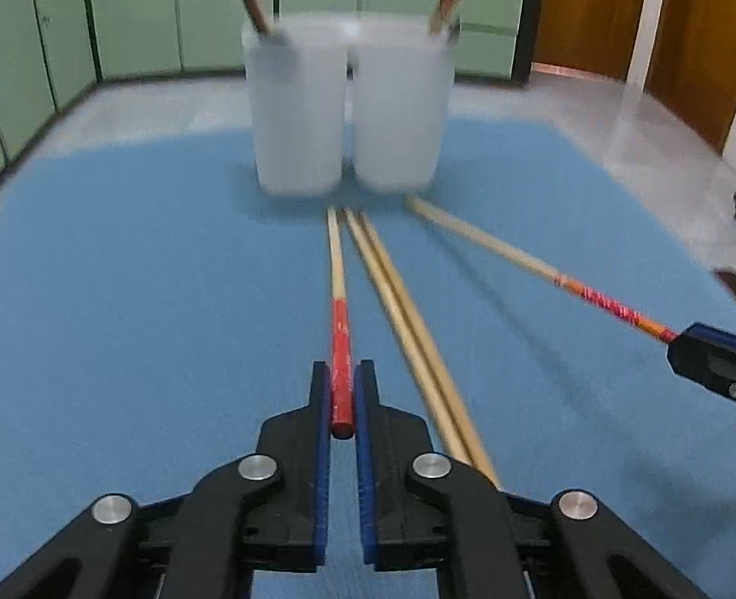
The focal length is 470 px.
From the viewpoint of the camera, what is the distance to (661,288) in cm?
30.3

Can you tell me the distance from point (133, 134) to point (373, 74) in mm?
1564

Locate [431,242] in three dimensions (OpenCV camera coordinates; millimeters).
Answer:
(44, -39, 322)

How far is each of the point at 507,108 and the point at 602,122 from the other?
1.544ft

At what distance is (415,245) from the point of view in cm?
31.7

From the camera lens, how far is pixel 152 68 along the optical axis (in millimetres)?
1871

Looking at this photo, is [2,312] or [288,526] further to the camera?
[2,312]

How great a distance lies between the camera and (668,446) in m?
0.211

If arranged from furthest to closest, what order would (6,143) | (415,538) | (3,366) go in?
(6,143)
(3,366)
(415,538)

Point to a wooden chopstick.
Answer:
(335,269)

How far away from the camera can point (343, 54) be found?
0.272 meters

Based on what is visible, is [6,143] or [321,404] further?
[6,143]

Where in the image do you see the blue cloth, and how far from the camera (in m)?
[72,346], 0.233 m

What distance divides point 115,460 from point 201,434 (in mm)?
45

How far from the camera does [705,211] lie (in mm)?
1372

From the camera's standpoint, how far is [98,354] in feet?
0.760

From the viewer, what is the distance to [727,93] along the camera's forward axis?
171.1 centimetres

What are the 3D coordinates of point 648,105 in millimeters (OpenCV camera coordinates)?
(1617, -1044, 2167)

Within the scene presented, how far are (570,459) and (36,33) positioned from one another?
2.041 meters
